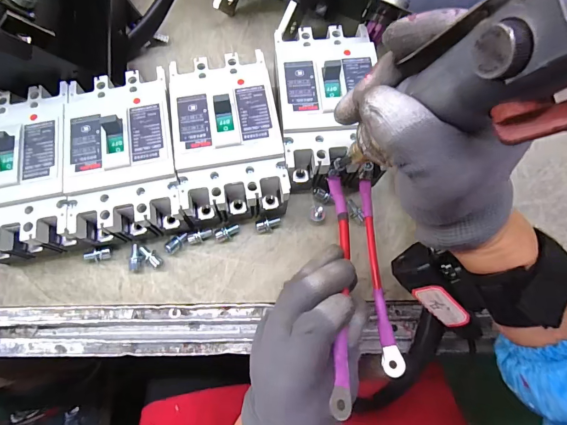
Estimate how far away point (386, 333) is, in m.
0.276
